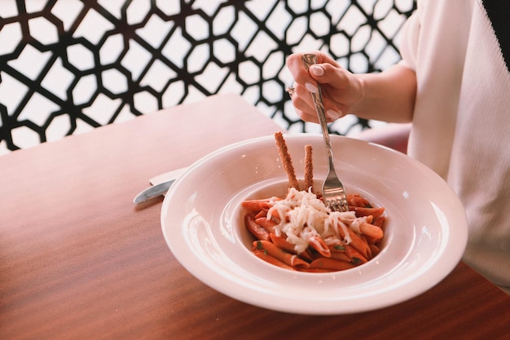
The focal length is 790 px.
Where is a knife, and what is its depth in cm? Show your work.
Position in the image: (159, 186)
Edges: (133, 202), (186, 168)
Size in pixels = sqrt((186 - 133)^2 + (202 - 168)^2) = 63 px
True size ≈ 6.7 cm
Distance from the camera = focal length * true size / size in pixels = 790 * 6.7 / 63 = 84.0 cm
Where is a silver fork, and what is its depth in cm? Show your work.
Position in the image: (331, 179)
Edges: (309, 54), (338, 210)
Size in pixels = sqrt((338 - 309)^2 + (210 - 54)^2) = 159 px
True size ≈ 16.1 cm
Distance from the camera = focal length * true size / size in pixels = 790 * 16.1 / 159 = 80.0 cm
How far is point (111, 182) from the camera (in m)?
0.871
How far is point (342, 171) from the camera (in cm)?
83.9
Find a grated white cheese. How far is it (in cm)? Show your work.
Position in the image: (310, 220)
Edges: (268, 211), (358, 230)
Size in pixels = sqrt((358 - 268)^2 + (230 - 211)^2) = 92 px
True size ≈ 8.6 cm
Distance from the camera = focal length * true size / size in pixels = 790 * 8.6 / 92 = 73.8 cm
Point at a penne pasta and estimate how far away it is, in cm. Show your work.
Position in the image: (312, 227)
Edges: (242, 205), (379, 243)
Size in pixels = sqrt((379 - 242)^2 + (243 - 205)^2) = 142 px
True size ≈ 13.2 cm
Distance from the camera = focal length * true size / size in pixels = 790 * 13.2 / 142 = 73.4 cm
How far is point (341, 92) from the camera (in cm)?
88.6
